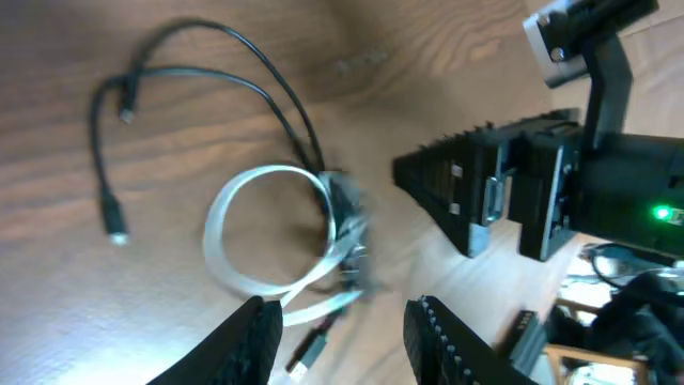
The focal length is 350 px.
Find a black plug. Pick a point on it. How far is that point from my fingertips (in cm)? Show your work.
Where the fingertips would meet: at (341, 316), depth ≈ 9.5 cm
Black plug: at (110, 209), depth ≈ 21.9 cm
Forward = object depth - fingertip depth = 21.9 - 9.5 = 12.4 cm
Right of the fingertips ≈ -14.8 cm
Down from the fingertips ≈ -2.4 cm
Total distance = √(forward² + right² + down²) = √(12.4² + (-14.8)² + (-2.4)²) = 19.5 cm
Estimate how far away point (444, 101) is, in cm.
46.7
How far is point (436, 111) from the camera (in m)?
0.454
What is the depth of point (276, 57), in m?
0.308
